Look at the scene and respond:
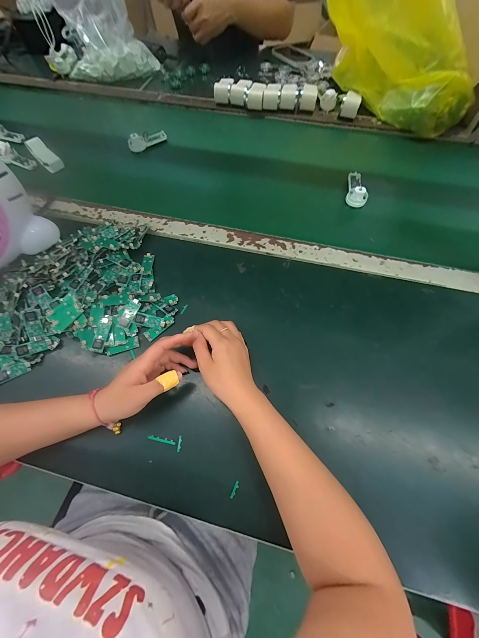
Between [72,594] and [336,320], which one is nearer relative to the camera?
[72,594]

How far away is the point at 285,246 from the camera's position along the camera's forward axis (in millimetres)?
449

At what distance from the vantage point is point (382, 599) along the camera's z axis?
194 mm

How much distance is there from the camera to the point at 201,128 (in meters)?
0.68

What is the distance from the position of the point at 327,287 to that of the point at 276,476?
0.941ft

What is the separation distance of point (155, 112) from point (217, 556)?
3.383ft

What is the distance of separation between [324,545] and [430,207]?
1.923 ft

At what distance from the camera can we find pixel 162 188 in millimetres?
617

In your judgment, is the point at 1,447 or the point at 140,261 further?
the point at 140,261

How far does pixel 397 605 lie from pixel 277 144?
2.833ft

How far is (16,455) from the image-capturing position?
295mm

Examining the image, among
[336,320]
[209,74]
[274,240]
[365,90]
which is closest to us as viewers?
[336,320]

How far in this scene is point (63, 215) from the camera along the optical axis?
49.8 cm

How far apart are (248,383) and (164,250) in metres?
0.30

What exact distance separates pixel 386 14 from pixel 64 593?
1.04m

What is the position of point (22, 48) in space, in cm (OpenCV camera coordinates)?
(-68.2, -85.2, 75.9)

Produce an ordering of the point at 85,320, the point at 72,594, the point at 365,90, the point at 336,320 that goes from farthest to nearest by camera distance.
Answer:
1. the point at 365,90
2. the point at 336,320
3. the point at 85,320
4. the point at 72,594

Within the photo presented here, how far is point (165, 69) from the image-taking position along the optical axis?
78.4cm

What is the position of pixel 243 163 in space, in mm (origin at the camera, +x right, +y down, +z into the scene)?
(10, -369, 571)

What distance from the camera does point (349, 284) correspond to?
0.40 metres

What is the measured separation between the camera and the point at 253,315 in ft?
1.33

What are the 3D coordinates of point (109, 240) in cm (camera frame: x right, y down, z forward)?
(-23.2, -13.9, 42.9)

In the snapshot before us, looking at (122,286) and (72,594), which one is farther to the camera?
(122,286)
